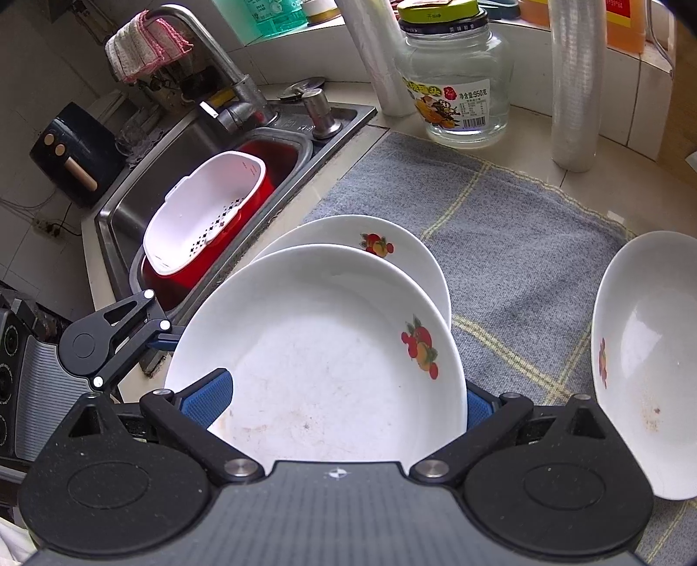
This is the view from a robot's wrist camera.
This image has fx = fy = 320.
Is it the case that the top plate at (323, 357) is closer to the camera than the sink at (144, 183)?
Options: Yes | No
Answer: Yes
Who's closer to the camera, the mat at (501, 244) or the white strainer at (205, 209)?
Options: the mat | the white strainer
Answer: the mat
For this image, determine the depth of the spot at (557, 215).
Options: 21 cm | 42 cm
Answer: 21 cm
Farther one, the spot at (561, 260) or the spot at (215, 123)?
Options: the spot at (215, 123) | the spot at (561, 260)
Answer: the spot at (215, 123)
Kindly provide the distance between the top plate at (323, 357) and the sink at (144, 183).
Options: 137 cm | 421 cm | 241 cm | 78 cm
Answer: 78 cm
Is the spot at (414, 496) nearer the camera than the spot at (521, 240) is?
Options: No | Yes
Answer: Yes
How far is the spot at (521, 240) to the white strainer at (205, 209)?
Options: 74 cm | 47 cm | 30 cm | 19 cm
Answer: 47 cm
